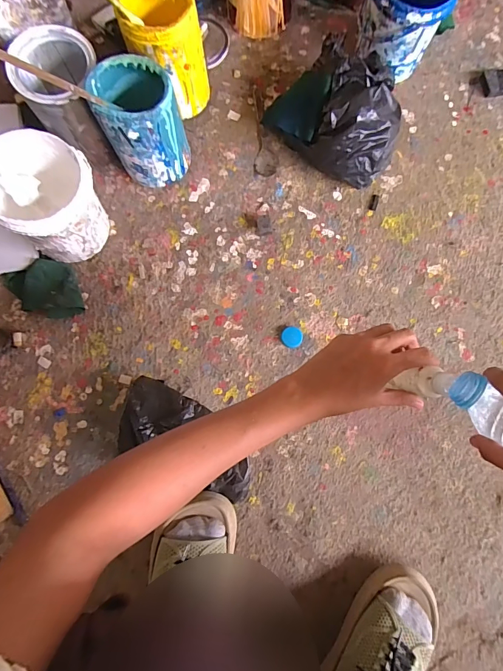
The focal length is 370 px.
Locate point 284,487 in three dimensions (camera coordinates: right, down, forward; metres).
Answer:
(0.047, 0.213, 0.508)

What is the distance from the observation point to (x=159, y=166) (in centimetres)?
55.6

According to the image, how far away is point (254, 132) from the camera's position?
626mm

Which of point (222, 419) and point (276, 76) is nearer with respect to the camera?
point (222, 419)

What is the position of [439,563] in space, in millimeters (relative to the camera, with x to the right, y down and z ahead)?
(256, 311, 480)

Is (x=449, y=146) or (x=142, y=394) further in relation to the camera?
(x=449, y=146)

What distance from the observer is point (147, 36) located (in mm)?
504

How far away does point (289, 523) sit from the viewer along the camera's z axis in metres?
0.498

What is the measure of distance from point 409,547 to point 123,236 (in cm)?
61.1

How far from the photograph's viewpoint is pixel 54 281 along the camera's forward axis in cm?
57.0

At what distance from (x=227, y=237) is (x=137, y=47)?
26.2 centimetres

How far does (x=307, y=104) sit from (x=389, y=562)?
2.150 feet

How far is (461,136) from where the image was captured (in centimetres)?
61.8

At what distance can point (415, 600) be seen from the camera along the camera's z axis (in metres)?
0.442

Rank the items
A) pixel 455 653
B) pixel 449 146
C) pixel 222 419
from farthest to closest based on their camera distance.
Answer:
pixel 449 146 → pixel 455 653 → pixel 222 419

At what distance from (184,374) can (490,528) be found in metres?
0.478

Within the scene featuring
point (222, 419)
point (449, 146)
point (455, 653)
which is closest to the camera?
point (222, 419)

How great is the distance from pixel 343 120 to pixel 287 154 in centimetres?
11.4

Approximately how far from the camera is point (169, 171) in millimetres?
573

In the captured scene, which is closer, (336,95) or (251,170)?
(336,95)

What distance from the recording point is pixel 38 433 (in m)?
0.533

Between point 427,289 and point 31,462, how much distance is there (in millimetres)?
623

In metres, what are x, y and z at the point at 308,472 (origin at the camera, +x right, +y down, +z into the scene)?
(0.080, 0.193, 0.511)
